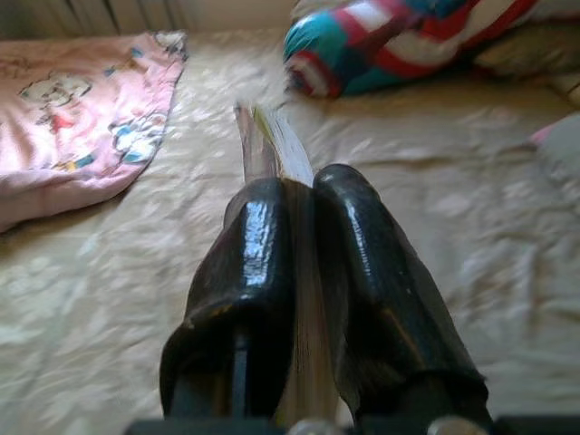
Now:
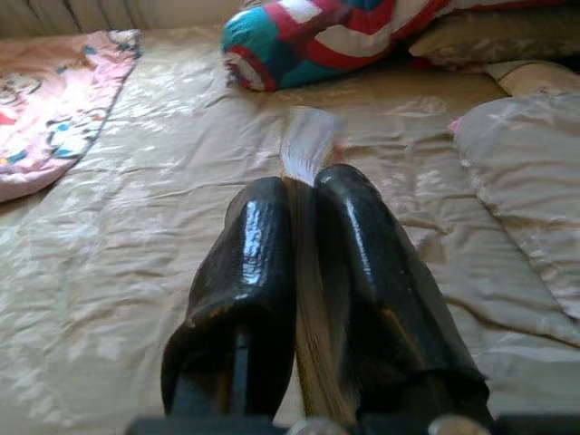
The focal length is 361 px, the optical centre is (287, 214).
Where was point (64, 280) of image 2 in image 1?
[160, 293]
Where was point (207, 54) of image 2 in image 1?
[255, 59]
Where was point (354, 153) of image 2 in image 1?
[433, 163]
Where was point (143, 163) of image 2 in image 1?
[216, 170]
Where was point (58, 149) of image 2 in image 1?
[126, 153]
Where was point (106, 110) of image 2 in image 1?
[165, 114]
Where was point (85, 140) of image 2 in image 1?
[151, 144]
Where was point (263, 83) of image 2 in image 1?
[326, 90]
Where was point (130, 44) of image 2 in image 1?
[179, 47]
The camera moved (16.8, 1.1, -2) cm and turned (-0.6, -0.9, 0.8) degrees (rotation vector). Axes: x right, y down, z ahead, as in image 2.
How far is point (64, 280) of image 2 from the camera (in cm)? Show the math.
In image 1: (160, 293)
Lens distortion: small
With the camera's turn undone = (160, 293) rotated by (0.6, 0.9, -0.8) degrees = (168, 290)
Parallax in x = 168 - 64 = 104 px
Pixels from centre = 168 - 287 = -119 px
Depth = (focal length * move right - pixels from centre * move ahead) / parallax = (361 * 16.8 - (-119) * (-2)) / 104 = (6064.8 - 238) / 104 = 5826.8 / 104 = 56.0 cm
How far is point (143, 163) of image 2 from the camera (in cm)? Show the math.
In image 1: (216, 170)
Lens distortion: small
With the camera's turn undone = (216, 170) rotated by (0.6, 0.9, -0.8) degrees = (221, 167)
Parallax in x = 221 - 143 = 78 px
Pixels from centre = 221 - 287 = -66 px
Depth = (focal length * move right - pixels from centre * move ahead) / parallax = (361 * 16.8 - (-66) * (-2)) / 78 = (6064.8 - 132) / 78 = 5932.8 / 78 = 76.1 cm
